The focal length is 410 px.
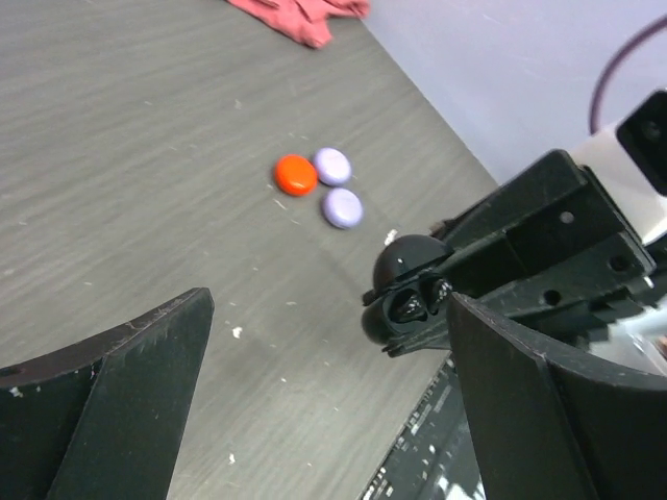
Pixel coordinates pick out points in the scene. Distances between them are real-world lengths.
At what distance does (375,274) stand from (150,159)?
0.321 meters

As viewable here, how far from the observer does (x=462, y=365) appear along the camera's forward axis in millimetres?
131

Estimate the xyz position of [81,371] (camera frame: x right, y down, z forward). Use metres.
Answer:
(-0.046, 0.022, 0.074)

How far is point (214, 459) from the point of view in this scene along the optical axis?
1.080 feet

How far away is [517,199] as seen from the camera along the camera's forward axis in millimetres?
201

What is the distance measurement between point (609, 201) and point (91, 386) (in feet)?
0.724

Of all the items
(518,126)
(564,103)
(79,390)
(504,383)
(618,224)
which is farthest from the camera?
(518,126)

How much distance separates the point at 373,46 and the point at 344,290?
44.2cm

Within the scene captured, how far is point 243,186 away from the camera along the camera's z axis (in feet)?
1.454

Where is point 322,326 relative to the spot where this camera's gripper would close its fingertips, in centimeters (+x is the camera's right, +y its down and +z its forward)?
(-0.9, 6.1, 27.5)

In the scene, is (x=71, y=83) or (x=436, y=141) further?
(x=436, y=141)

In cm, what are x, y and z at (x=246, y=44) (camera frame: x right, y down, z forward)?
(-11.4, -27.1, 52.9)

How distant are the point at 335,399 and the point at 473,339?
307 millimetres

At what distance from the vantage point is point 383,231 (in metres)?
0.517

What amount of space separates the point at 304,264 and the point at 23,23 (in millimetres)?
361

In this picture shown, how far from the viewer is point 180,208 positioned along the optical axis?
15.68 inches

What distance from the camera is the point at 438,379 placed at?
46.9 cm

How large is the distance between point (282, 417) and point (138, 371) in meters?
0.301

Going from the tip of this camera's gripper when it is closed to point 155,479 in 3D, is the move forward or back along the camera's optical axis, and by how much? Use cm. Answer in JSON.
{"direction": "back", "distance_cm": 4.6}

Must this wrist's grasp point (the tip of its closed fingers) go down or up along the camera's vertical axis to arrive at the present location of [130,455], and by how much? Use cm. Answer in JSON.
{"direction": "down", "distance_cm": 2.9}

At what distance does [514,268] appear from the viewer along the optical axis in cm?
22.1

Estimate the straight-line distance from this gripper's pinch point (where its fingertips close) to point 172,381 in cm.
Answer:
5.9

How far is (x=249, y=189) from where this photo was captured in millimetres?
446

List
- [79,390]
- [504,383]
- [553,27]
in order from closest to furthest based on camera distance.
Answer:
1. [79,390]
2. [504,383]
3. [553,27]

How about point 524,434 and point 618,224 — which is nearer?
point 524,434

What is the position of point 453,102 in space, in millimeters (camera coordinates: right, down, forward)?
(207, -258, 702)

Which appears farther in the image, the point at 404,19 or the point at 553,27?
the point at 404,19
